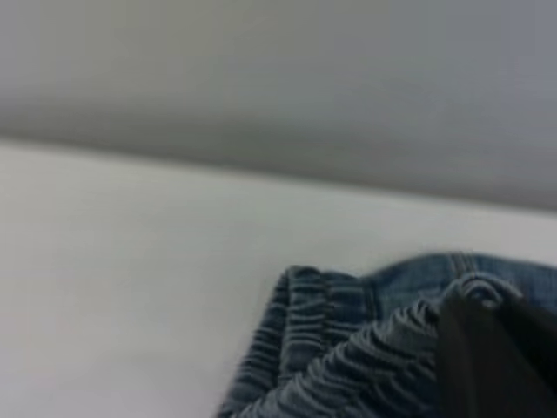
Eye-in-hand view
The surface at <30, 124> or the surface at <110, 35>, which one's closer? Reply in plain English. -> the surface at <110, 35>
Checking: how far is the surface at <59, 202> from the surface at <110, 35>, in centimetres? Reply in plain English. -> That's roughly 13.1 cm.
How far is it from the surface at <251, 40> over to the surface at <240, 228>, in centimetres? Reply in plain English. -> Somewhere around 14.3 cm.
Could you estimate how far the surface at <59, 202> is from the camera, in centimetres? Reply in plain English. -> Close to 40.0 cm.
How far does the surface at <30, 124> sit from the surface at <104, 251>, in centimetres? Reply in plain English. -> Around 16.5 cm.
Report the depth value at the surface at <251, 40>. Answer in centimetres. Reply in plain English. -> 39.3 cm.
